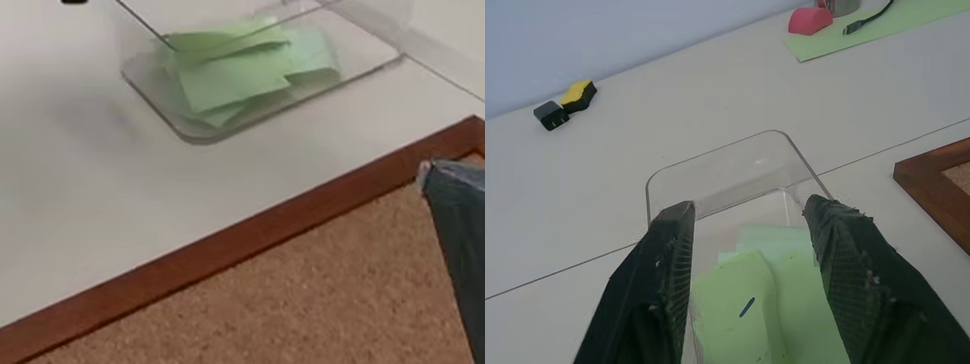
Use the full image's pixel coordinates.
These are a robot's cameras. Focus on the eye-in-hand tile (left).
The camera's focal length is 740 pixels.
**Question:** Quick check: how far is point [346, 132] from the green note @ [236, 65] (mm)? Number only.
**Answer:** 64

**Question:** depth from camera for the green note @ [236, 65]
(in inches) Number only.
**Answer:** 14.9

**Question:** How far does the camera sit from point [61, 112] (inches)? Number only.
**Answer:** 15.5

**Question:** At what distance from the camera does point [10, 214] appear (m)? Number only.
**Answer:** 0.332

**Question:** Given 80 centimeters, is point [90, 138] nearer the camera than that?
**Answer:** yep

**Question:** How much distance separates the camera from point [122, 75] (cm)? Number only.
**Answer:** 41.7

